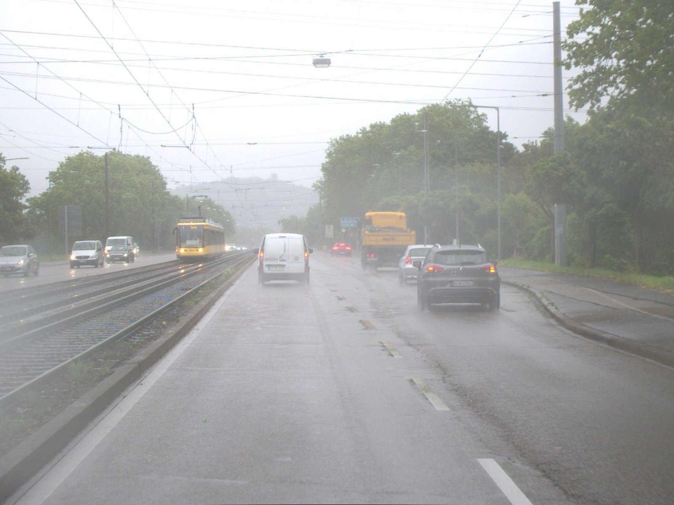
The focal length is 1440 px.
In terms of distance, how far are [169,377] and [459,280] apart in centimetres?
1402

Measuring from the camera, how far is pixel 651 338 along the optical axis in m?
22.7

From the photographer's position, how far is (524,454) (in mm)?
11138

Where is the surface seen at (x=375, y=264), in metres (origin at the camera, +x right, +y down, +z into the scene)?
(1.90, 0.60, 71.10)

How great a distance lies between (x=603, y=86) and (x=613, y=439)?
47.2ft

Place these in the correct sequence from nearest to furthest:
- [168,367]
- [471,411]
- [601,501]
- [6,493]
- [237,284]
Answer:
[6,493] → [601,501] → [471,411] → [168,367] → [237,284]

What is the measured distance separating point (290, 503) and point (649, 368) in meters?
10.8

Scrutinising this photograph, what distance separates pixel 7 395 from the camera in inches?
657

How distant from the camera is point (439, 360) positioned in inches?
805

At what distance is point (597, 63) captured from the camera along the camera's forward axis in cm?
2543

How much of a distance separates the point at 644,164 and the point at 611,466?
114ft

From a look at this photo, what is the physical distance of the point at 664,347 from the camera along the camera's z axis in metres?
20.8

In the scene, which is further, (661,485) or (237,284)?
(237,284)

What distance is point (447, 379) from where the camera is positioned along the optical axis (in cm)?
1722

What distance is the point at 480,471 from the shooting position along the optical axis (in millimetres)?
10133

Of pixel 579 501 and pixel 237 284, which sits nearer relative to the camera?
pixel 579 501

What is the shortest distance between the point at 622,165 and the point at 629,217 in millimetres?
9020

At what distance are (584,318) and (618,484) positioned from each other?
1990 cm

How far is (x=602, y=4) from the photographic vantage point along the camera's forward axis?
25.2 meters

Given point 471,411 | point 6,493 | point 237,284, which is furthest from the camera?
point 237,284

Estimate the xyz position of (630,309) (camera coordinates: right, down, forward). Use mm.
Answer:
(6418, 1246, 31645)

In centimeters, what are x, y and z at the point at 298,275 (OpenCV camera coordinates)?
(-128, 77, 4794)

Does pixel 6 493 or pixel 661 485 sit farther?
pixel 661 485
